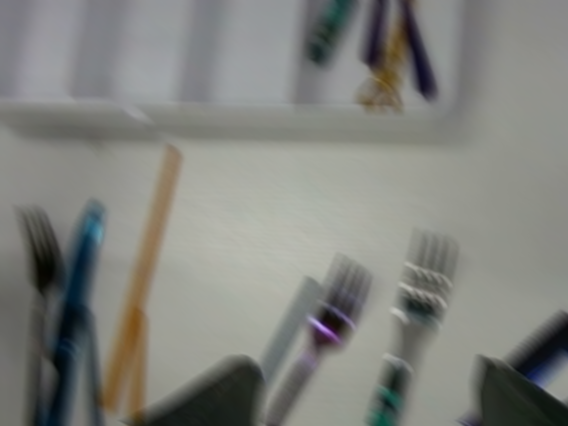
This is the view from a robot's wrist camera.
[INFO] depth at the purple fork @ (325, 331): 14.7 inches.
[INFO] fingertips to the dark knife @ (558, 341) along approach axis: 4.8 inches.
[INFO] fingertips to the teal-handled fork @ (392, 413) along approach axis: 3.7 inches.
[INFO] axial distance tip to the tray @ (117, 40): 13.5 inches.
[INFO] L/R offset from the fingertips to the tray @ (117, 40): 7.4 inches left.
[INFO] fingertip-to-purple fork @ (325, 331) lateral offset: 1.0 inches left.
